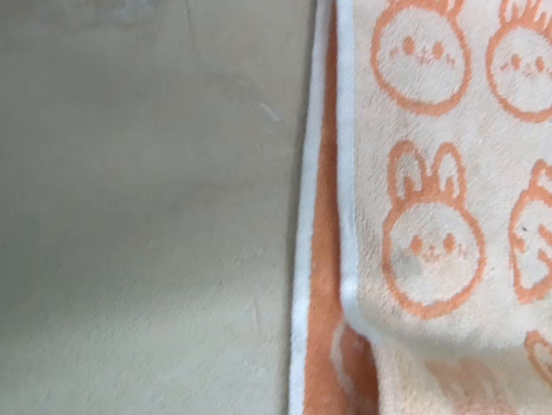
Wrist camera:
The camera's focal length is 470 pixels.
**Please tell me the depth of point <220, 113> as seen from the camera. Report lengths in centimeters. No need to be exact.**
18

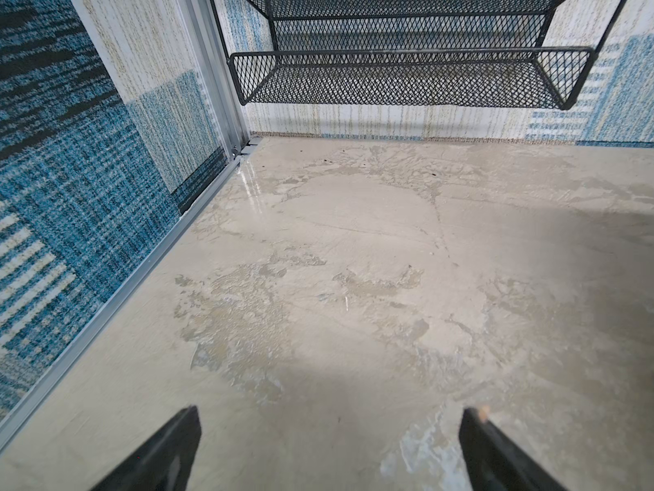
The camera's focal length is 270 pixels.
**Please tell me the depth of point <256, 327> as seen from the camera. Report lengths in centimeters. No need to be exact.**
21

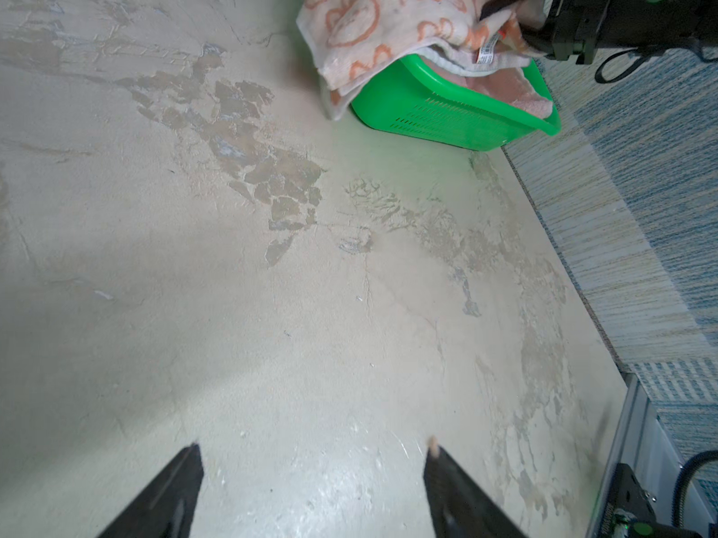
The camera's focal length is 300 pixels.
**Please tell me the depth of point <419, 338> as seen from the camera. Report lengths in centimeters. No need to be exact.**
31

